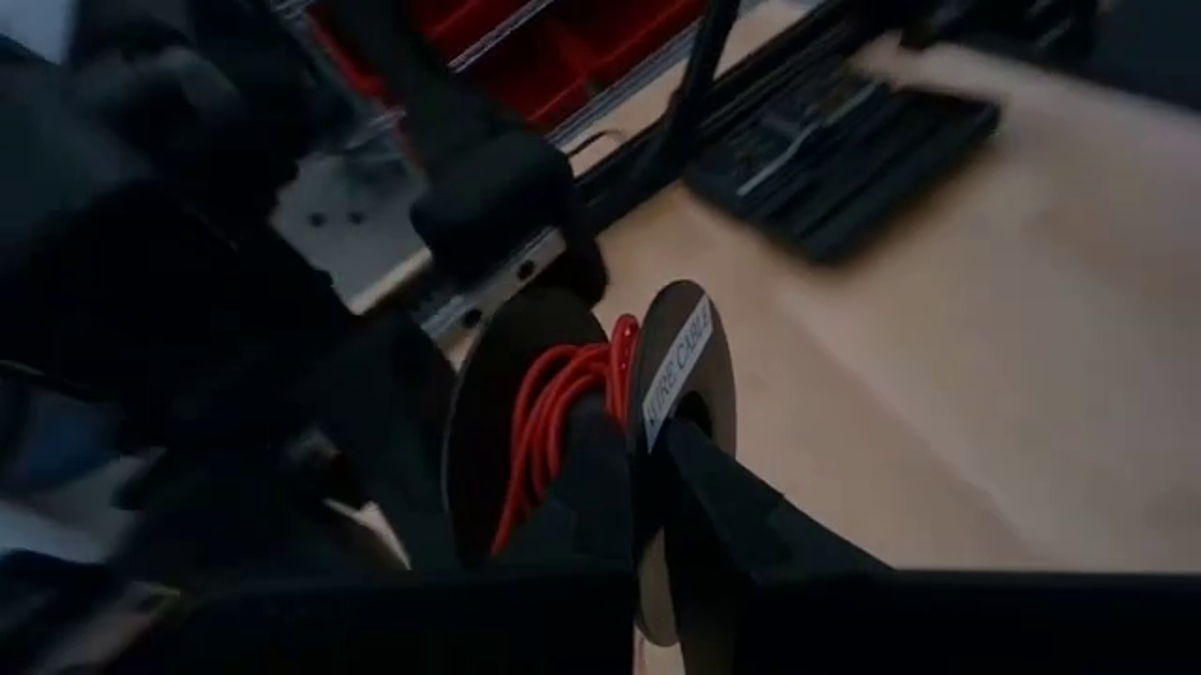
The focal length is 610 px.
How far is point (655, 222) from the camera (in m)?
0.534
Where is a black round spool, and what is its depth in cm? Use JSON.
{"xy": [545, 319], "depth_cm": 13.8}
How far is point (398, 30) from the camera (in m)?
0.423
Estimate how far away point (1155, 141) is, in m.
0.352
